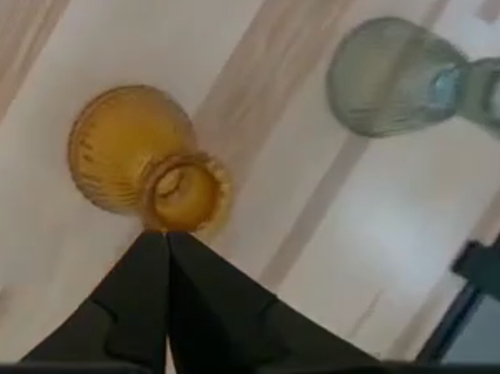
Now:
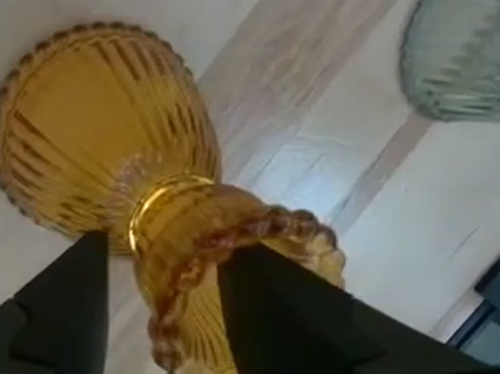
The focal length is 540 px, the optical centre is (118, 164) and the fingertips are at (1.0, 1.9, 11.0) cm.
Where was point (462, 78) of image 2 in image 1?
[382, 107]
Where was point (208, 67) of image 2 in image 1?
[195, 114]
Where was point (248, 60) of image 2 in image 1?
[220, 110]
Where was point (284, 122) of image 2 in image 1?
[253, 147]
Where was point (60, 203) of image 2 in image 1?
[107, 187]
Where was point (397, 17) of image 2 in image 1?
[320, 72]
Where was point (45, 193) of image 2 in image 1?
[99, 182]
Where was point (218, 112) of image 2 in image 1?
[206, 142]
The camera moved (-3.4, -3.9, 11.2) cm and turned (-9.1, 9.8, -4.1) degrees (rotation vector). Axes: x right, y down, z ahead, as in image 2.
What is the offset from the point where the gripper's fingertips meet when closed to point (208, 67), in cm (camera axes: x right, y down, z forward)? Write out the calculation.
Same point in image 1: (195, 114)
Lens distortion: small
With the camera's turn undone = (195, 114) rotated by (9.1, -9.8, 4.1) degrees = (109, 29)
Shift in x = 109 - 208 = -99 px
Pixels from centre = 109 - 118 = -9 px
Depth = (focal length × move right - pixels from centre × move ahead) / shift = (540 × (-3.4) - (-9) × 11.2) / (-99) = (-1836 - (-100.8)) / (-99) = -1735.2 / (-99) = 17.5 cm
Right of the camera = (x - centre x) × depth / focal length = (208 - 118) × 17.5 / 540 = 2.9 cm
Down from the camera = (y - centre y) × depth / focal length = (67 - 164) × 17.5 / 540 = -3.1 cm
Offset = (right, down, depth) - fingertips = (2.9, -3.1, 17.5) - (1.0, 1.9, 11.0) = (1.9, -5.0, 6.5) cm
Between the fingers? no
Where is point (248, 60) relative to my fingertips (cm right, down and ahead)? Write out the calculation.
Same point in image 1: (220, 110)
Lens distortion: small
With the camera's turn undone = (220, 110) rotated by (9.1, -9.8, 4.1) degrees = (135, 27)
Shift in x = 135 - 248 = -113 px
Pixels from centre = 135 - 118 = 17 px
Depth = (focal length × move right - pixels from centre × move ahead) / shift = (540 × (-3.4) - 17 × 11.2) / (-113) = (-1836 - 190.4) / (-113) = -2026.4 / (-113) = 17.9 cm
Right of the camera = (x - centre x) × depth / focal length = (248 - 118) × 17.9 / 540 = 4.3 cm
Down from the camera = (y - centre y) × depth / focal length = (60 - 164) × 17.9 / 540 = -3.4 cm
Offset = (right, down, depth) - fingertips = (4.3, -3.4, 17.9) - (1.0, 1.9, 11.0) = (3.3, -5.3, 6.9) cm
Between the fingers? no
